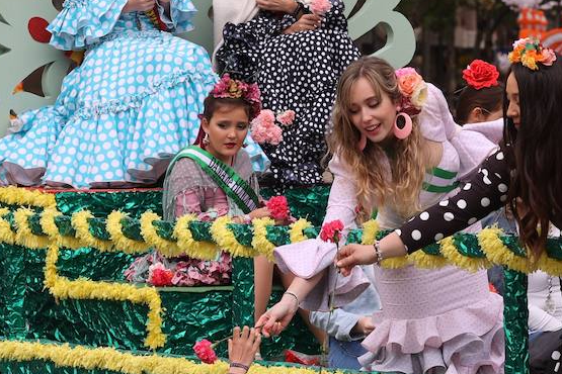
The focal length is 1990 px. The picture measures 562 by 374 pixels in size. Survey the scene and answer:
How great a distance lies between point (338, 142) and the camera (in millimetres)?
6220

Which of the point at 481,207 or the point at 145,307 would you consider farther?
the point at 145,307

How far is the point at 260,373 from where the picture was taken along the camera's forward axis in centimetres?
589

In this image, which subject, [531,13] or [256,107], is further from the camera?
[531,13]

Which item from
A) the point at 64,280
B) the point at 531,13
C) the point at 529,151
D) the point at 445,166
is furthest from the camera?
the point at 531,13

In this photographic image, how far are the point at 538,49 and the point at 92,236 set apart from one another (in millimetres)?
1841

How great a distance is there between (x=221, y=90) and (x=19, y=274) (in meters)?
0.98

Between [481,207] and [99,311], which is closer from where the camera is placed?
[481,207]

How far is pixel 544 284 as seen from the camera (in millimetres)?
7873

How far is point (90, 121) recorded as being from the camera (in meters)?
8.37

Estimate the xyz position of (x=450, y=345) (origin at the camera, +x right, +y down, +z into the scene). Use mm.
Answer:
(511, 479, 6007)

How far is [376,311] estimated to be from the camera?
6.48 metres

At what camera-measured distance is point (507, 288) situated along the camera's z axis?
517 cm

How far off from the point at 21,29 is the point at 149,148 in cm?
79

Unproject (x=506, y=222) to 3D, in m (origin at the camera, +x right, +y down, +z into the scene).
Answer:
(0.82, 0.13, 7.20)

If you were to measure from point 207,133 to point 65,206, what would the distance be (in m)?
1.05

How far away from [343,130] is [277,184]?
8.23ft

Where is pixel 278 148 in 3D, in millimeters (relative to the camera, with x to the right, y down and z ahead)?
(-9, -169, 8663)

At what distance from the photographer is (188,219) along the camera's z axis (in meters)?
5.99

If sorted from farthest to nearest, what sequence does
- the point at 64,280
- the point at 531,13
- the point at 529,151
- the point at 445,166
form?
1. the point at 531,13
2. the point at 64,280
3. the point at 445,166
4. the point at 529,151

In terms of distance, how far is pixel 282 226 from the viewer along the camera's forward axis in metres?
5.88

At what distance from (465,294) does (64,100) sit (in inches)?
114

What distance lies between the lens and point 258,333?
5518mm
